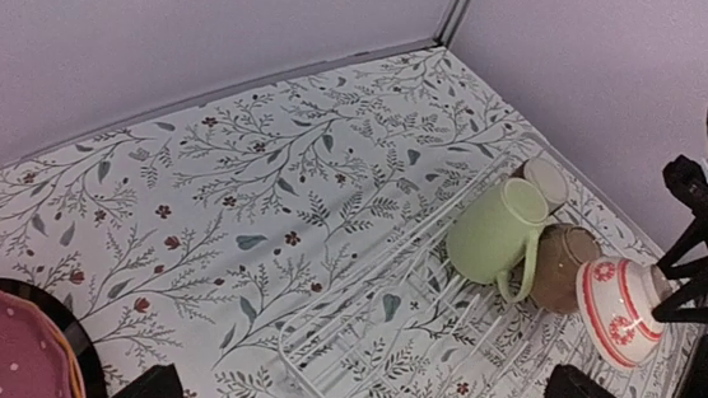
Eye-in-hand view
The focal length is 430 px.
* **lateral correction for the white dish rack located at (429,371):** right
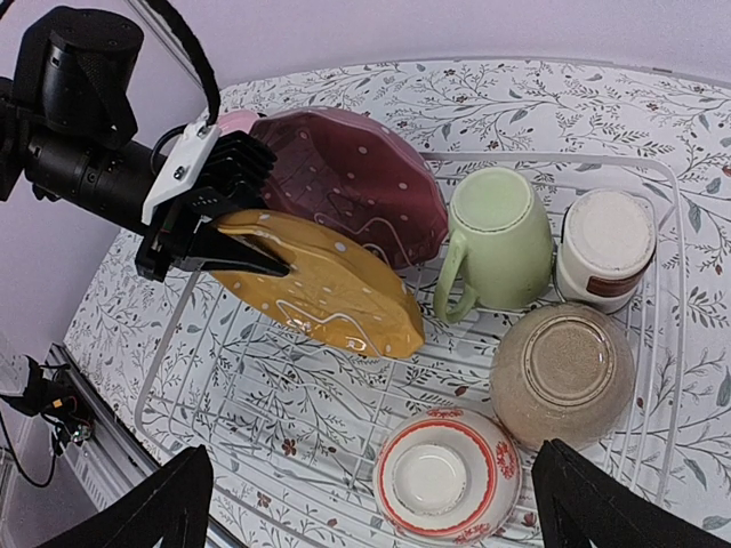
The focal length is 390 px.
* **lateral correction for the maroon dotted plate located at (346,174):** left
